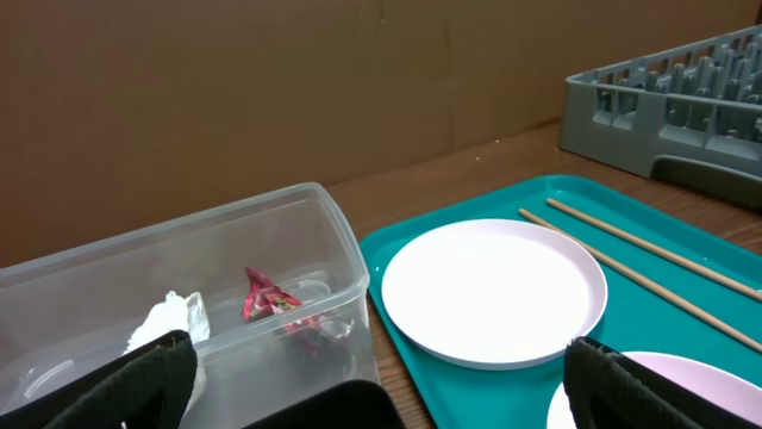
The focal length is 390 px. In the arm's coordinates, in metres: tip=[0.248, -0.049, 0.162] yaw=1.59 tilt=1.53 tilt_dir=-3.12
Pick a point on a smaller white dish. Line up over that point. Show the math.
Smaller white dish: pixel (710, 381)
Where the gripper would land: below the picture
Error right in the picture ≈ 0.155 m
Error up in the picture ≈ 0.067 m
Picture right, in the arm's axes = (cos(yaw), sin(yaw)) = (cos(1.59), sin(1.59)) = (-0.019, 1.000)
Picture up, in the arm's axes = (-sin(yaw), cos(yaw)) = (-1.000, -0.019)
Move = error right × picture right + error up × picture up = 0.155 × (-0.019, 1.000) + 0.067 × (-1.000, -0.019) = (-0.070, 0.154) m
New position = tip + move = (0.248, -0.049) + (-0.070, 0.154) = (0.178, 0.105) m
Distance to move = √((-0.070)² + 0.154²) = 0.169 m
Lined up to begin with (within 0.02 m)? 0.169 ≥ 0.02, so no
